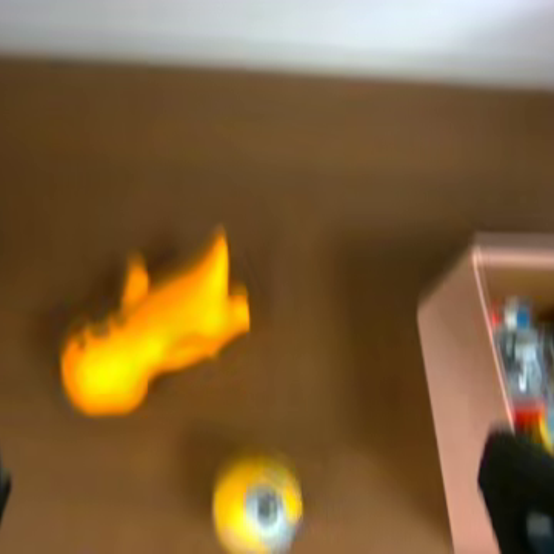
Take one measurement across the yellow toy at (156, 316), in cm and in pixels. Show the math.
Actual span ~ 13.6 cm
Opposite edges: (64, 378), (228, 270)
Span in the image = sqrt((228 - 64)**2 + (378 - 270)**2) = 196 px
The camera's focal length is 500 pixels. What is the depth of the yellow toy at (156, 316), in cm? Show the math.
Depth = focal length * actual span / span in the image = 500 * 13.6 / 196 = 34.7 cm
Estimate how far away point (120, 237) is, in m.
0.450
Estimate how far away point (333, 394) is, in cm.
39.4
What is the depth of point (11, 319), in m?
0.407
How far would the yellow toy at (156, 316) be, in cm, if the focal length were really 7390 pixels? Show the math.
Depth = focal length * actual span / span in the image = 7390 * 13.6 / 196 = 512.8 cm
